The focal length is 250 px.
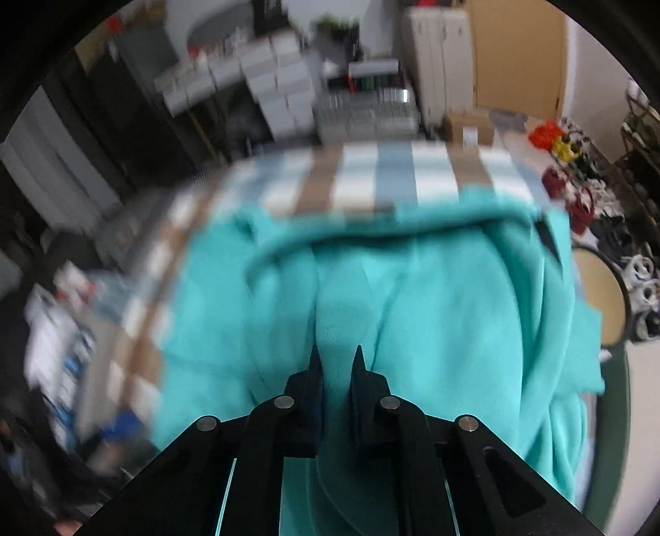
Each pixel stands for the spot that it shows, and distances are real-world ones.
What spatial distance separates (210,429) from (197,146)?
6.527ft

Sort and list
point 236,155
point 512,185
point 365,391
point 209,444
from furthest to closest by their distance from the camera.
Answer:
1. point 236,155
2. point 512,185
3. point 365,391
4. point 209,444

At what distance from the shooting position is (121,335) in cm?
31.2

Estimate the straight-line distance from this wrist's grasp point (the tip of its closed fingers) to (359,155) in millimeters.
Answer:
407

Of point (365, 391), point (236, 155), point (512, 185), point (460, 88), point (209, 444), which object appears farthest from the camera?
point (236, 155)

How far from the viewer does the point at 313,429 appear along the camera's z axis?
6.9cm

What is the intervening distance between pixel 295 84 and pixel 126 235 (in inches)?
61.93

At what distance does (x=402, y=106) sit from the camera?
84.9cm

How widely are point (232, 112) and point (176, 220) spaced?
133.2 centimetres

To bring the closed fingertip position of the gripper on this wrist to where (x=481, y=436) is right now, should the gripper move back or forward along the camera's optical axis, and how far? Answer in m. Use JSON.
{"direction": "back", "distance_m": 0.072}

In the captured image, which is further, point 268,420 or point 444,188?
point 444,188

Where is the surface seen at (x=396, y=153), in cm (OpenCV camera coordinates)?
(10.5, -24.1, 40.7)

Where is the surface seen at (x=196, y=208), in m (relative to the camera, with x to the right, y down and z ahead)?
(-0.284, -0.156, 0.435)

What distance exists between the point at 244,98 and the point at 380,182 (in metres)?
1.636

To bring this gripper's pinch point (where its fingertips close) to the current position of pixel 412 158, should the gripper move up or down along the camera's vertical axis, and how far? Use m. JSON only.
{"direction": "up", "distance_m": 0.261}

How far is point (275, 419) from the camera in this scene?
0.221 feet

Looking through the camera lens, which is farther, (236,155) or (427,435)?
(236,155)

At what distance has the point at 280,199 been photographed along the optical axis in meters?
0.388

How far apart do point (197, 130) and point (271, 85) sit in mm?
760

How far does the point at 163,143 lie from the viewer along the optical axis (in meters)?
1.258

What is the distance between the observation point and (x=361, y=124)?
3.130ft

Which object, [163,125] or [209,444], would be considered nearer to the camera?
[209,444]

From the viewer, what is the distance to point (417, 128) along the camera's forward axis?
0.931 m

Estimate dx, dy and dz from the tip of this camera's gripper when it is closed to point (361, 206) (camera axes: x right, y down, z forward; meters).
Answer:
(0.033, -0.152, 0.222)

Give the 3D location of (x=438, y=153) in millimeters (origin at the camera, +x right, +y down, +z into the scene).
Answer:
(182, -242, 389)

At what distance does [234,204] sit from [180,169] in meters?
1.622

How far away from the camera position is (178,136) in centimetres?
123.6
